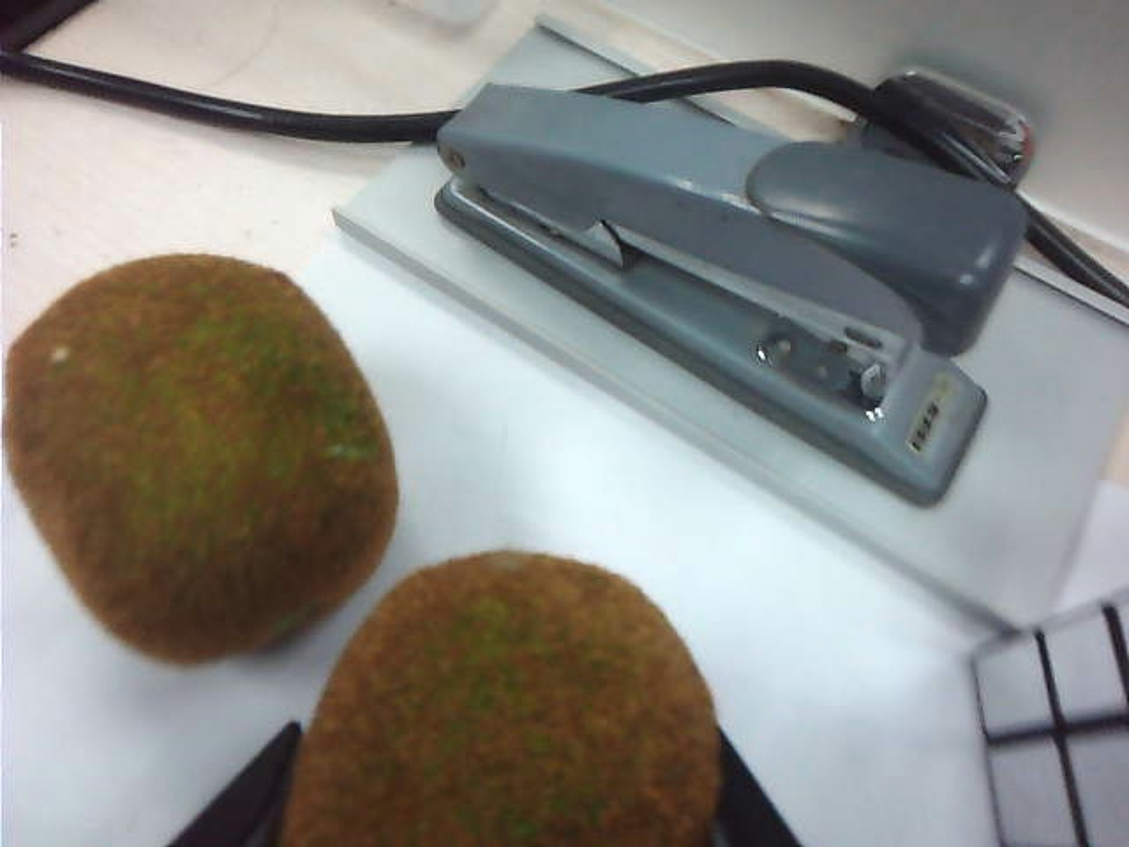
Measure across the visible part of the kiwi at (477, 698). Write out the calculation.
True size ≈ 4.2 cm
Edge pixels: (321, 698), (711, 698)
Size in the image = 711 - 321 = 390 px
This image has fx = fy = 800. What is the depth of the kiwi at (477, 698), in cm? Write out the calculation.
Depth = focal length · true size / size in the image = 800 · 4.2 / 390 = 8.6 cm
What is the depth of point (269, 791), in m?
0.081
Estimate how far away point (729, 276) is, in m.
0.164
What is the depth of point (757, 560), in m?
0.170
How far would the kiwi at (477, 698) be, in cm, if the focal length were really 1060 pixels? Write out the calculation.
Depth = focal length · true size / size in the image = 1060 · 4.2 / 390 = 11.4 cm
